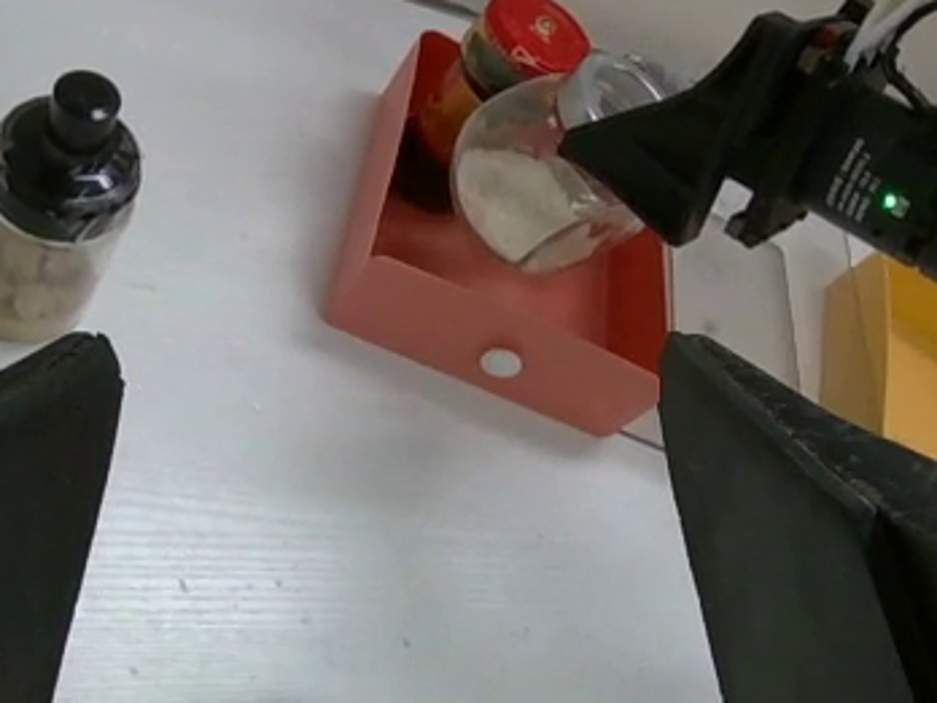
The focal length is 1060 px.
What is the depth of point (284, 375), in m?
0.526
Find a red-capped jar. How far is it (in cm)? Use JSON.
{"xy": [523, 36], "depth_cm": 55.3}
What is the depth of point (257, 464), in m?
0.492
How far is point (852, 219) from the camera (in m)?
0.411
